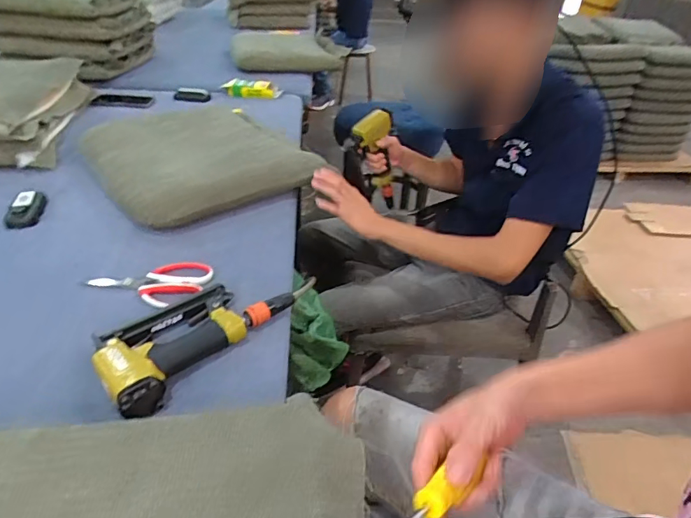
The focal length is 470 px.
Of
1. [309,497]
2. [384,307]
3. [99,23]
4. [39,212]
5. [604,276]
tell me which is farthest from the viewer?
[604,276]

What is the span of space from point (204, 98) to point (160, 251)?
82.9 cm

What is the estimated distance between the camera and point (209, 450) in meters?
0.415

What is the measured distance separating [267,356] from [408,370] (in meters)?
1.040

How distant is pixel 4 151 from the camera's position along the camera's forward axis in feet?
3.005

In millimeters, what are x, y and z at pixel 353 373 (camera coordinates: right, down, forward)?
(23, 345, 1406)

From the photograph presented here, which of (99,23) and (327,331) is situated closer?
(327,331)

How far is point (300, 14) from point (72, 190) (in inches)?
73.52

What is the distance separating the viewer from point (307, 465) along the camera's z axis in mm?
411

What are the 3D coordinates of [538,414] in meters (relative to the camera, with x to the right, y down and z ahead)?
(0.187, 0.152, 0.464)

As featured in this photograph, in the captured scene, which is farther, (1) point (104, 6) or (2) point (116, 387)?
(1) point (104, 6)

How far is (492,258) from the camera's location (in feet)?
2.877

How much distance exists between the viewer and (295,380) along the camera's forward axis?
2.976 feet

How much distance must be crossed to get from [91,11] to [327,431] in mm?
1430

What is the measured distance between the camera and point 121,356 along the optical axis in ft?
1.712

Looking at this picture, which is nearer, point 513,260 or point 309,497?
point 309,497

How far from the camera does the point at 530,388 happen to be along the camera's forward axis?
46.2 centimetres

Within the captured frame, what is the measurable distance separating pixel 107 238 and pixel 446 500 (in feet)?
2.187

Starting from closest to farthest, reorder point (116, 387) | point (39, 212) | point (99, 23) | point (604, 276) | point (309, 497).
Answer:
1. point (309, 497)
2. point (116, 387)
3. point (39, 212)
4. point (99, 23)
5. point (604, 276)

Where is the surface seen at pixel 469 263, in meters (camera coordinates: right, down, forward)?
(0.235, 0.009, 0.901)

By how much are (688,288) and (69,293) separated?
191.9cm

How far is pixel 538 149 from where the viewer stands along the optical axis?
0.865 meters

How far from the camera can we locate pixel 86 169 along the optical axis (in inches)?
36.55
